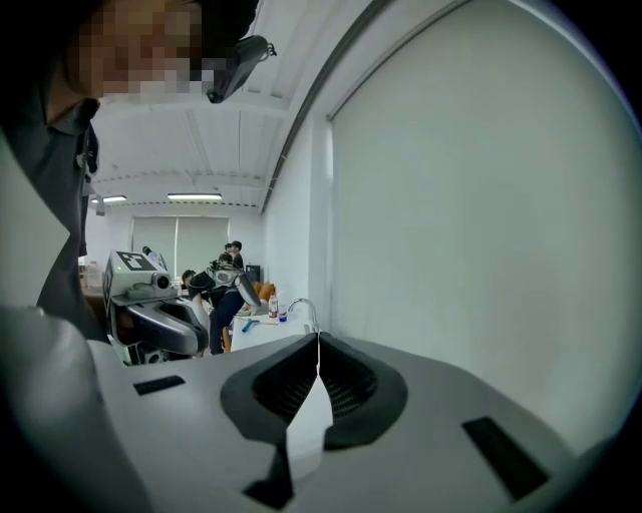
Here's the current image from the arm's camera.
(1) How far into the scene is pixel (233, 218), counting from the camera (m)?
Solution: 3.667
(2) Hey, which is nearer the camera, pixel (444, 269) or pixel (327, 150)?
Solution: pixel (444, 269)
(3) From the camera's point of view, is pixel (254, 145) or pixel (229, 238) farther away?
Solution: pixel (229, 238)
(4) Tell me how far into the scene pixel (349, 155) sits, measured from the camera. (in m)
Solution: 0.897
